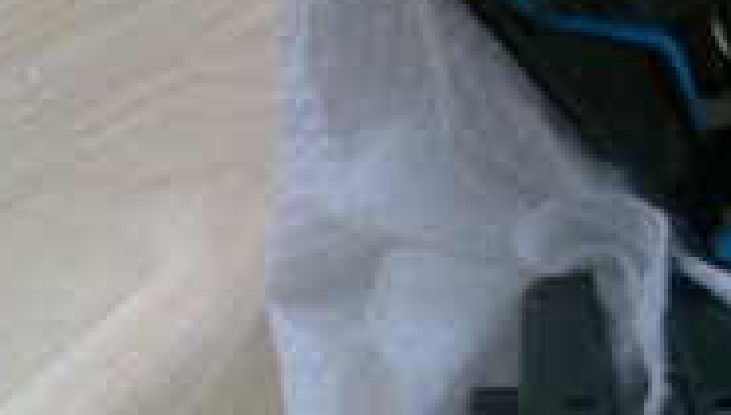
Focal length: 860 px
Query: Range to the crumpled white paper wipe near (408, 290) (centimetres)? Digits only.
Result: 10.6
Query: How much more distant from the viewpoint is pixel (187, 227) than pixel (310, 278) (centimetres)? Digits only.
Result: 4.2
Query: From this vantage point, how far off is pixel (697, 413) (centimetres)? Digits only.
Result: 7.0
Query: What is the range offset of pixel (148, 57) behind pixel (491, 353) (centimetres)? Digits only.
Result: 9.8
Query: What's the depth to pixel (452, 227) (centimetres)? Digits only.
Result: 10.7
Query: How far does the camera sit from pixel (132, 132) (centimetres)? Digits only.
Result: 18.2
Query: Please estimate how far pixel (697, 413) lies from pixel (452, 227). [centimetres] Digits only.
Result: 4.4
